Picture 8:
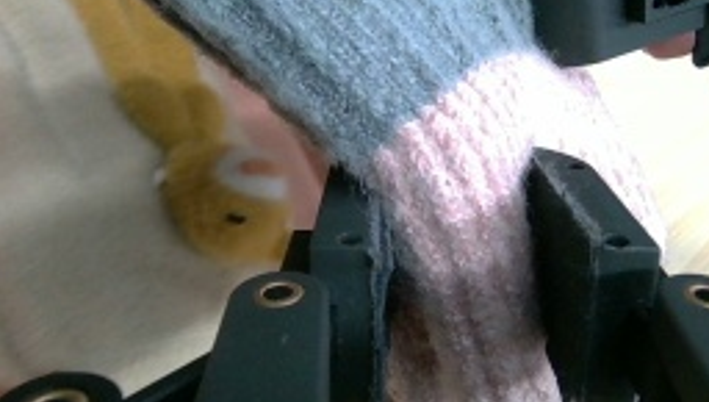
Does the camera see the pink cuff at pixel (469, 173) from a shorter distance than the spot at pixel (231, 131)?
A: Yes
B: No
A
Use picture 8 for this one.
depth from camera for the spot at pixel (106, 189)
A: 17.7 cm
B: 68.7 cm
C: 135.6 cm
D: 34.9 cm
A
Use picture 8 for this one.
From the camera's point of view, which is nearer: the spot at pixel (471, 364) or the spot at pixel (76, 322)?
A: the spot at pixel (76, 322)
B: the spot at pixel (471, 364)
B
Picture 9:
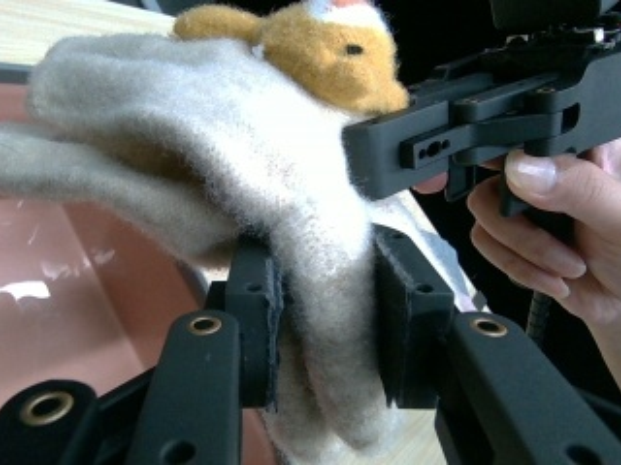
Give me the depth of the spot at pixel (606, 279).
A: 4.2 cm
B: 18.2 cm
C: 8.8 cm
B
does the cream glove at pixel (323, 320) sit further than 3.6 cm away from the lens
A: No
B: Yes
B
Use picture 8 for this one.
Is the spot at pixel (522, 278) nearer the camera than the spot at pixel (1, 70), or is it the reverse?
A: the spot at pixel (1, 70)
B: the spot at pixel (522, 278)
B
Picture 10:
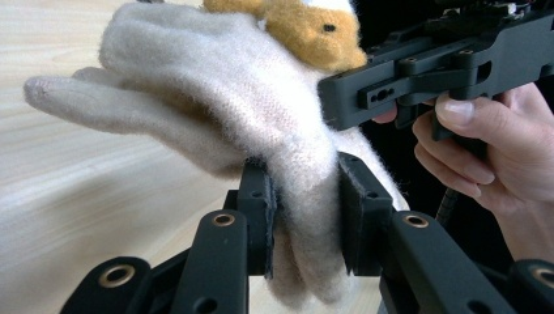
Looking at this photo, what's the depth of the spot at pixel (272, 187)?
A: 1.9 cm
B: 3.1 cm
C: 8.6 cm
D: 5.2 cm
C
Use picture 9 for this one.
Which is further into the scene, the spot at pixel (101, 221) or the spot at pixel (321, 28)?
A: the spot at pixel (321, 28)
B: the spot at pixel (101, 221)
B
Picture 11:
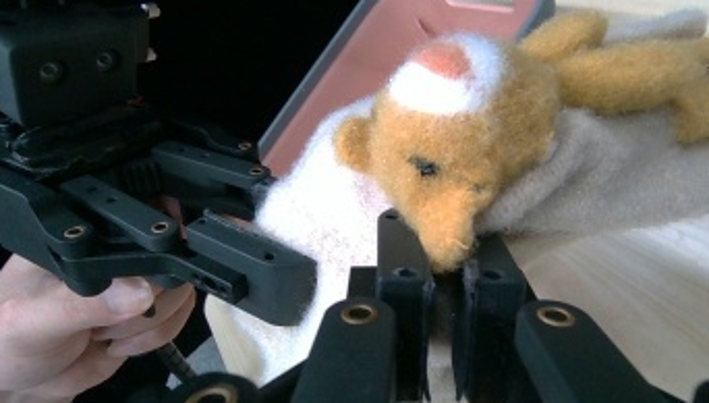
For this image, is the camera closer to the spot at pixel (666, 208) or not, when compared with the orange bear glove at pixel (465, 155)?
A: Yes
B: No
B
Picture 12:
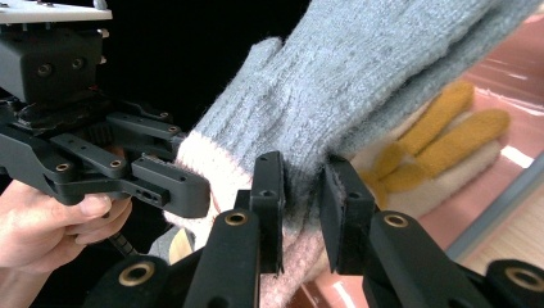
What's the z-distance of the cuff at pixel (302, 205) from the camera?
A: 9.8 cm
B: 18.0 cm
A
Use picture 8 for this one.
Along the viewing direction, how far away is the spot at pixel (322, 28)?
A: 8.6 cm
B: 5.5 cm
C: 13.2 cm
A
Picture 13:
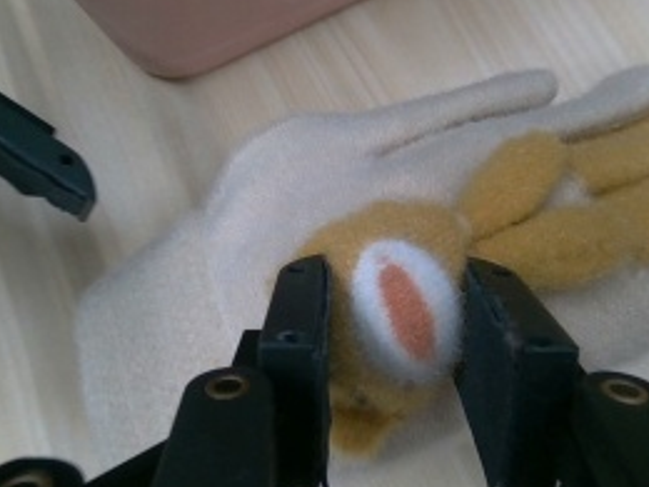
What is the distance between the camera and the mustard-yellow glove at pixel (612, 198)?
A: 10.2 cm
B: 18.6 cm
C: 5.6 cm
A
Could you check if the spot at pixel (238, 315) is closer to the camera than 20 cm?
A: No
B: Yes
B
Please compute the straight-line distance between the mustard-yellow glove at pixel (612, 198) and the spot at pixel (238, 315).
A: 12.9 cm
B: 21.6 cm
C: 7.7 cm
C
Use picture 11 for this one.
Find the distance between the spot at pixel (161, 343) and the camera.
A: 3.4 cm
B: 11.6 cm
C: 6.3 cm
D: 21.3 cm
D
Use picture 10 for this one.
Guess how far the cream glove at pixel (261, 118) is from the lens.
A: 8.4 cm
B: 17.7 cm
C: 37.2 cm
A
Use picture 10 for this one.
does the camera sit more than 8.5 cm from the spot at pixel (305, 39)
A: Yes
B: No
A
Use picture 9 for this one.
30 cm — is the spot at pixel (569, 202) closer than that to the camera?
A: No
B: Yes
B
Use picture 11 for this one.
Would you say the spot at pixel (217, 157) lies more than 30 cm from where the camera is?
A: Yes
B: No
B
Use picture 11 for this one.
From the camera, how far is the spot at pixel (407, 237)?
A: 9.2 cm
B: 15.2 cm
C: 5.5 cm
A
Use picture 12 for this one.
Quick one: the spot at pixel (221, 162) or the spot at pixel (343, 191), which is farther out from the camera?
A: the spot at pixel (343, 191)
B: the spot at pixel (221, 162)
B
